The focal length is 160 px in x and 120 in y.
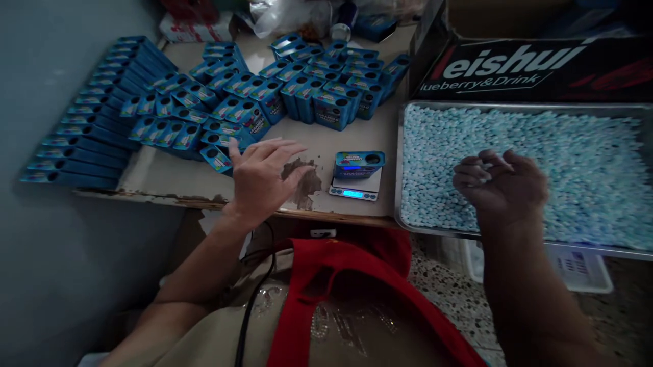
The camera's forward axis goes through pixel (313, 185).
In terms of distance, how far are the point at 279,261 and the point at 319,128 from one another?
0.40 meters

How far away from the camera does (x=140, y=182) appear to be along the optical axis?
42.2 centimetres

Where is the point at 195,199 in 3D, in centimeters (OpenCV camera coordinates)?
(-28.2, 4.3, 38.9)

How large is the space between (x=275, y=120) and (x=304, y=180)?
0.22 m

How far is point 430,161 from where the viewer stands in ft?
1.18

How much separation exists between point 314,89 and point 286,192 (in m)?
0.30

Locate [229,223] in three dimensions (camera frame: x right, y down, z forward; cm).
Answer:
(-11.0, 6.5, 21.4)

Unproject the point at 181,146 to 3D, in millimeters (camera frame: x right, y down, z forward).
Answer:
(-262, -103, 324)

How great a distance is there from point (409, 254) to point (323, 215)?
259 millimetres

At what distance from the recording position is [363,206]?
13.87 inches

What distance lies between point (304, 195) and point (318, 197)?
31 mm

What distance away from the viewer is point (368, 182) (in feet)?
1.18

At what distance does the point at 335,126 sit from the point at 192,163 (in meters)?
0.38

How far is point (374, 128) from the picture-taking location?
1.352 feet

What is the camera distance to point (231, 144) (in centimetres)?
23.4

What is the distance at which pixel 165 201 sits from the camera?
38.6cm

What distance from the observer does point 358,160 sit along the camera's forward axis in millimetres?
271

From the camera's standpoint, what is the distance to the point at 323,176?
1.237 ft
